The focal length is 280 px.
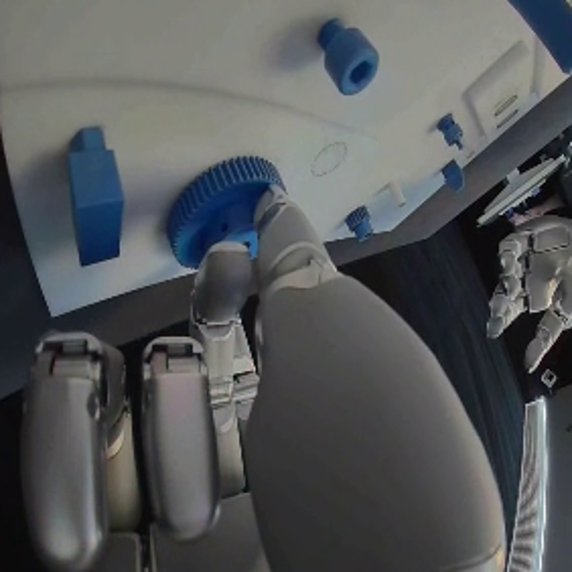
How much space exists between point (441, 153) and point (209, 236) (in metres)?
0.210

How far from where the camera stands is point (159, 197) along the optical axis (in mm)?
102

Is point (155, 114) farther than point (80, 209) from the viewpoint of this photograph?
Yes

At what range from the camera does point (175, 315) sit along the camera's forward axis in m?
0.224

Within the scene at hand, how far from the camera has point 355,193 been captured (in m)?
0.202

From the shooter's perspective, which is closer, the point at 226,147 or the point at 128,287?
the point at 226,147

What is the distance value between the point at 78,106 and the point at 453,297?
1.821 metres

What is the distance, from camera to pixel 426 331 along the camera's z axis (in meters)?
1.093

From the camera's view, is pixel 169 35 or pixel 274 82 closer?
pixel 169 35

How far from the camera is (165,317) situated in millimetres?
214

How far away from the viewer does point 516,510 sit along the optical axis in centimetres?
119.4

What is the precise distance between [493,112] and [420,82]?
12.3 cm

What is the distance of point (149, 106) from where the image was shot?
0.070 m

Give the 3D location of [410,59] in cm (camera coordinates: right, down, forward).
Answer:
(4.9, -7.4, 9.1)

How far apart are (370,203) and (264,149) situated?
0.150 meters

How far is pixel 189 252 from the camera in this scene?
12.2 centimetres

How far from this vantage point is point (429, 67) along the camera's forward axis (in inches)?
3.89

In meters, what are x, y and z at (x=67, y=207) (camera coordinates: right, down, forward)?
(-0.075, -0.024, 0.076)

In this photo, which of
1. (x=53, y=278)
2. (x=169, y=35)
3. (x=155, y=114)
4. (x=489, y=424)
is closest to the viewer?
(x=169, y=35)

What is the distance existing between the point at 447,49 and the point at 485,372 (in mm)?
1960

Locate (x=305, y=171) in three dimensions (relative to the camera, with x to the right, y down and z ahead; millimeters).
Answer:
(10, -50, 144)

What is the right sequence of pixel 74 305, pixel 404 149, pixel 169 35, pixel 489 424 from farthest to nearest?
1. pixel 489 424
2. pixel 404 149
3. pixel 74 305
4. pixel 169 35

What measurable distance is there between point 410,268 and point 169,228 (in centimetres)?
127.7
